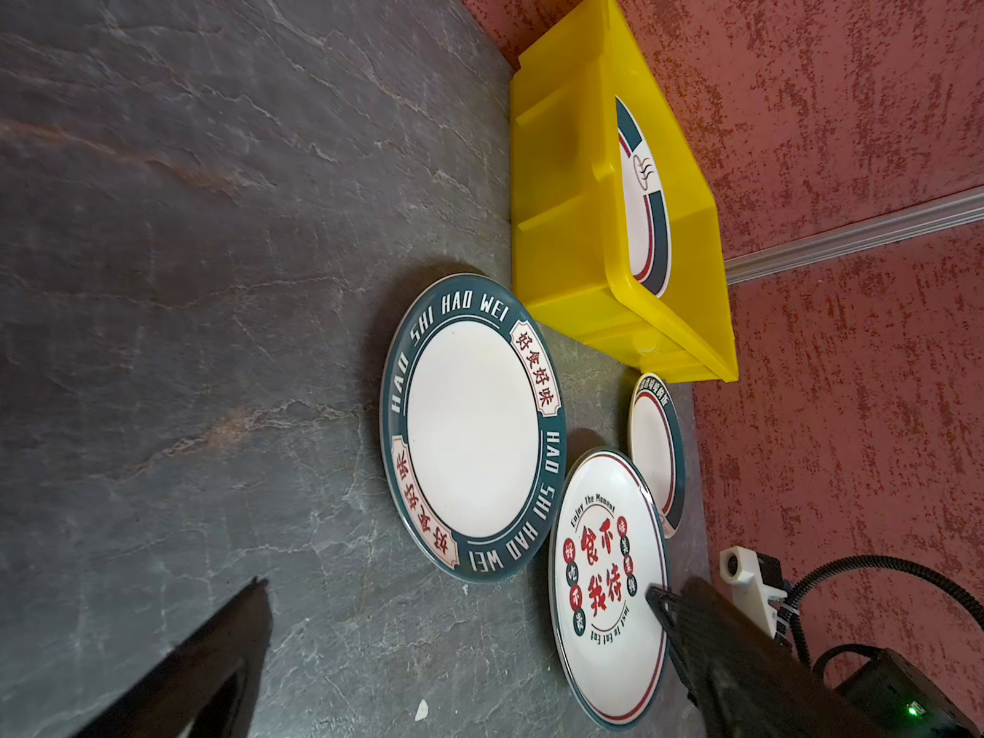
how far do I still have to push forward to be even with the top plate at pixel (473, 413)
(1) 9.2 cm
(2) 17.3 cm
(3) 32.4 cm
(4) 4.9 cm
(2)
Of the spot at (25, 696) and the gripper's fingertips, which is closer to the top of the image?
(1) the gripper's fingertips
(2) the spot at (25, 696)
(1)
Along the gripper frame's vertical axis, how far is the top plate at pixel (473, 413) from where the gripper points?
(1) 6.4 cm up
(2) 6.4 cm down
(2)
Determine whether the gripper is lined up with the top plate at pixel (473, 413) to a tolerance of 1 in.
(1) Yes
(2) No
(2)
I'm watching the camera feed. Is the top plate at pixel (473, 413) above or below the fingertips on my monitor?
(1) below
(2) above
(2)
